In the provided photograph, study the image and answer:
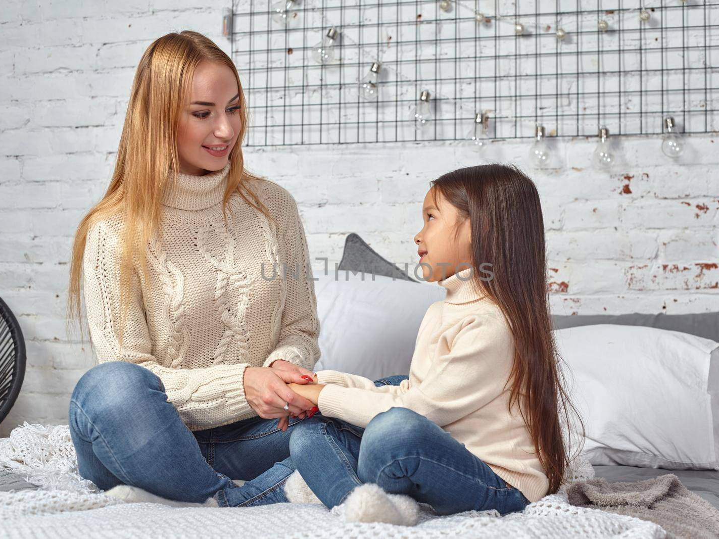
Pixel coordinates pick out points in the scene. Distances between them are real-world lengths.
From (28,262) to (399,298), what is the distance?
4.28ft

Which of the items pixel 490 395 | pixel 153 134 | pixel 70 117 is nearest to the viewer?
pixel 490 395

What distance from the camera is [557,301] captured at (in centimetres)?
207

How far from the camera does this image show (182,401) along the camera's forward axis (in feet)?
4.15

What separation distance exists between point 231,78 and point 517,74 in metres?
0.98

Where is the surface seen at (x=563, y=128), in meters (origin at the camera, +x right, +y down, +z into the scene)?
(0.57, -0.39, 2.06)

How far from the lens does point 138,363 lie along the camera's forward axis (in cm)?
134

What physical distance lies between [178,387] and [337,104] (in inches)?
47.1

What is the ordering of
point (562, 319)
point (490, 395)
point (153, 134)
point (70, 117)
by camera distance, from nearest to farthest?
point (490, 395) < point (153, 134) < point (562, 319) < point (70, 117)

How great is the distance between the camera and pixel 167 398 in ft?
3.97

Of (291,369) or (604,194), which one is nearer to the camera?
(291,369)

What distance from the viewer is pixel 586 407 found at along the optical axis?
159cm

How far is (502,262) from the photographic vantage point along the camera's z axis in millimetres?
1197

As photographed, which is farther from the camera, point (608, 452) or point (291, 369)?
point (608, 452)

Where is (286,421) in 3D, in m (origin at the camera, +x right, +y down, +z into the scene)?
(-0.12, 0.25, 1.25)

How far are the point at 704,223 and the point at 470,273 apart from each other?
3.56ft

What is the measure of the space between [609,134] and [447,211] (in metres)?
0.99

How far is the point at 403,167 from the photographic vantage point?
217 centimetres

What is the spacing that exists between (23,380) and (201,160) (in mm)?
1166

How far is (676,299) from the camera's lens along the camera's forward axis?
78.9 inches

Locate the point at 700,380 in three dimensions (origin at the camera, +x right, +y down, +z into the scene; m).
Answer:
(0.74, 0.24, 1.60)

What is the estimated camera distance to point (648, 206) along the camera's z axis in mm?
2019

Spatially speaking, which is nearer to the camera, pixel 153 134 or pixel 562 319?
pixel 153 134
